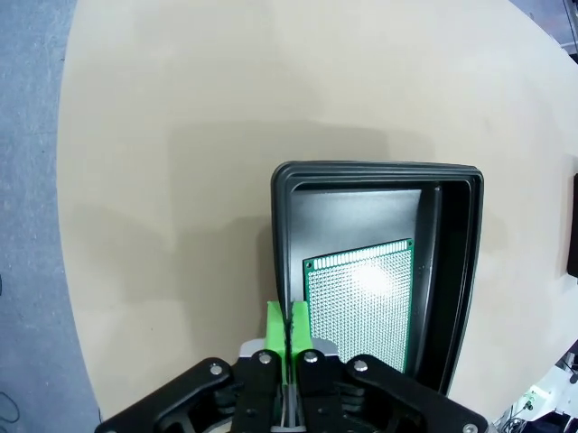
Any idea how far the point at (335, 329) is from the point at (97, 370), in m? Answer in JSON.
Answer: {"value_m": 0.14}
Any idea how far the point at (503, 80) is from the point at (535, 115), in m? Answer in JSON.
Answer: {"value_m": 0.08}
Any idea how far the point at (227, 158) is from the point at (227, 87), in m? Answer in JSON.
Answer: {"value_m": 0.04}
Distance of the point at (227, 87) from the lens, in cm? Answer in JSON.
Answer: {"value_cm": 17}
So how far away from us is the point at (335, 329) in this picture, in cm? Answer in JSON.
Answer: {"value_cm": 17}
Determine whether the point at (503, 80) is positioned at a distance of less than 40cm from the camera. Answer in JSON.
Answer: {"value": true}
